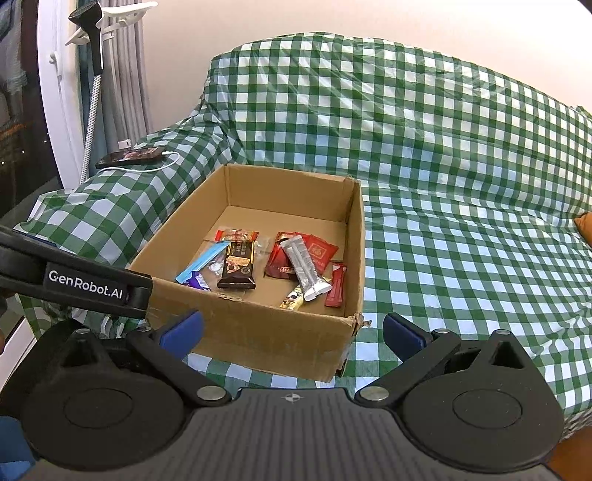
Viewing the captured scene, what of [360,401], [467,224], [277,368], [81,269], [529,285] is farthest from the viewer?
[467,224]

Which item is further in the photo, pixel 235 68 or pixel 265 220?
pixel 235 68

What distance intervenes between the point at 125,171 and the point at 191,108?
0.641 meters

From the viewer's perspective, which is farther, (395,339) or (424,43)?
(424,43)

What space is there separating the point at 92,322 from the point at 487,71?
3.541 ft

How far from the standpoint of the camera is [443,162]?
2.204 feet

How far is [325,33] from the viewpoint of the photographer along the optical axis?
621 mm

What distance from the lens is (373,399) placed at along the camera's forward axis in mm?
55

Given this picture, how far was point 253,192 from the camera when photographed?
57.1 centimetres

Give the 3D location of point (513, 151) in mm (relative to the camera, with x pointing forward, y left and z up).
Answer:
(601, -663, 290)

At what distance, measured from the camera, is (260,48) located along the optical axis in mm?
640

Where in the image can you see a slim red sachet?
[336, 285]

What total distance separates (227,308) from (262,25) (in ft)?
2.985

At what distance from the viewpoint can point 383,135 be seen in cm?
68.0

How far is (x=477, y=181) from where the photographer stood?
0.670 m

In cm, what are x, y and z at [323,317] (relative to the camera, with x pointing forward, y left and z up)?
(25.9, -2.9, -6.7)

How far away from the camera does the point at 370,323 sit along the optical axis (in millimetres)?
367

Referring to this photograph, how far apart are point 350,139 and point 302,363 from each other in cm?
60.3
